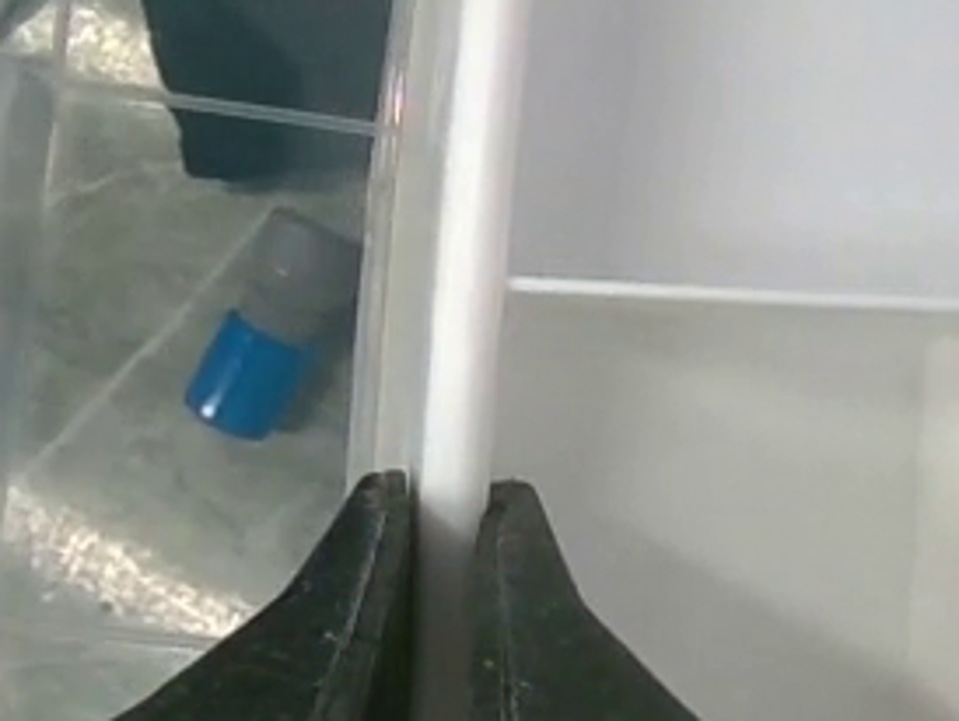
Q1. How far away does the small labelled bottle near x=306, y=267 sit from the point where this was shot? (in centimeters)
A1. Its depth is about 40.0 centimeters.

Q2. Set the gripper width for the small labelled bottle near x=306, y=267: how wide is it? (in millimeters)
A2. I'd put it at 27 millimeters.

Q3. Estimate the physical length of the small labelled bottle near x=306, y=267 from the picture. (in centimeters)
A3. I make the small labelled bottle near x=306, y=267 about 6.6 centimeters.

